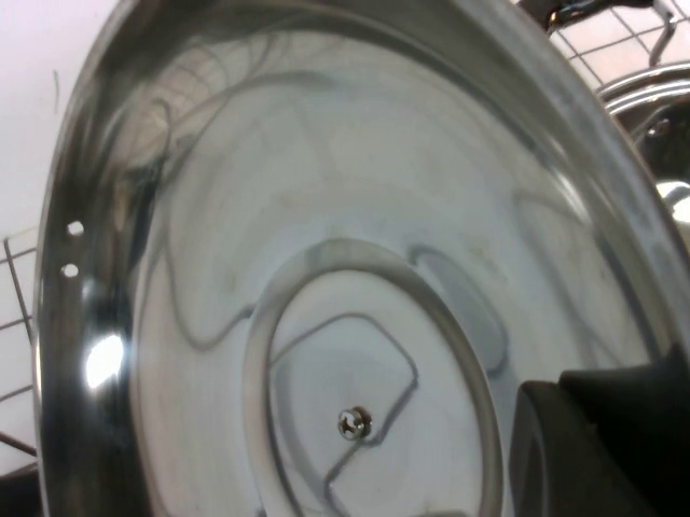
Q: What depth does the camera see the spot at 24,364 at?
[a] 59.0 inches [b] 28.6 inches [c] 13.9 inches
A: [c] 13.9 inches
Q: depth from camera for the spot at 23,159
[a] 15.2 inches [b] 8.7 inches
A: [a] 15.2 inches
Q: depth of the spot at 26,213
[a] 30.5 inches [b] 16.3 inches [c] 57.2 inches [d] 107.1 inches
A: [b] 16.3 inches
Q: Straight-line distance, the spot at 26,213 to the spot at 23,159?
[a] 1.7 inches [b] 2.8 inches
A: [a] 1.7 inches
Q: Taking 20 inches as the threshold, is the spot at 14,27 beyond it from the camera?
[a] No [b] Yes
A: [a] No
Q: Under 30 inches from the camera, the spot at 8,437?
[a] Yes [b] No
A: [a] Yes
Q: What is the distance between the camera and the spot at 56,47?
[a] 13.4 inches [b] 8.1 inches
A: [a] 13.4 inches
